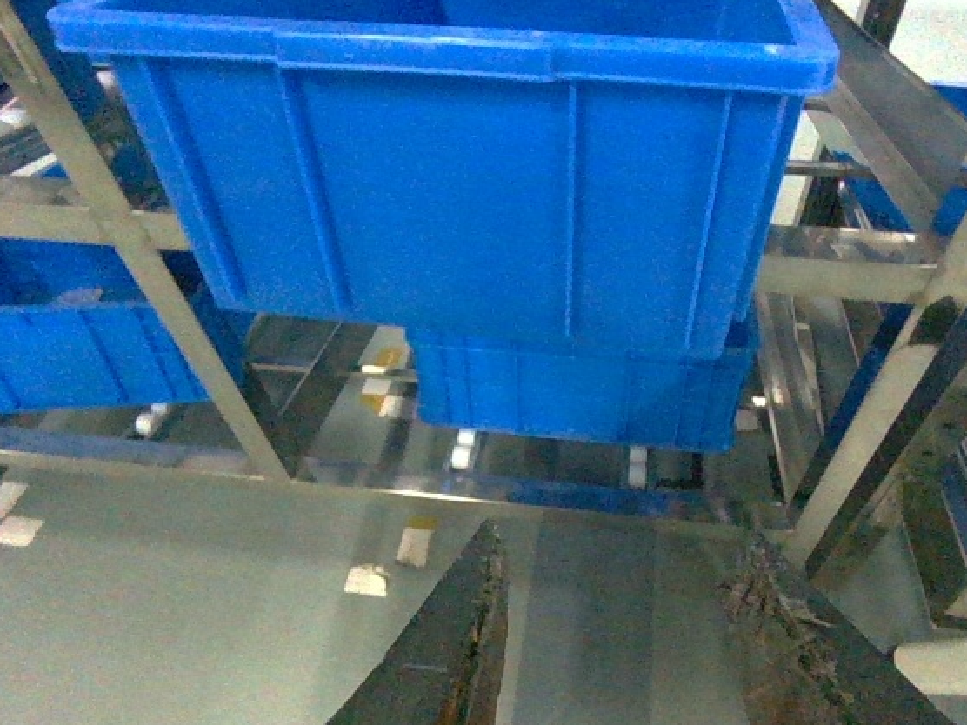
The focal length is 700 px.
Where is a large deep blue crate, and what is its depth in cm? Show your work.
Location: (489, 385)
Edges: (420, 396), (743, 383)
Apparent size = √((743 - 420)² + (396 - 383)²) = 323 px
Actual size ≈ 40.3 cm
Depth = focal length × actual size / apparent size = 700 × 40.3 / 323 = 87.3 cm
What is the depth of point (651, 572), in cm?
107.4
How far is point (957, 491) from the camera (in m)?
0.78
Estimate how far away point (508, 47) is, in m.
0.29
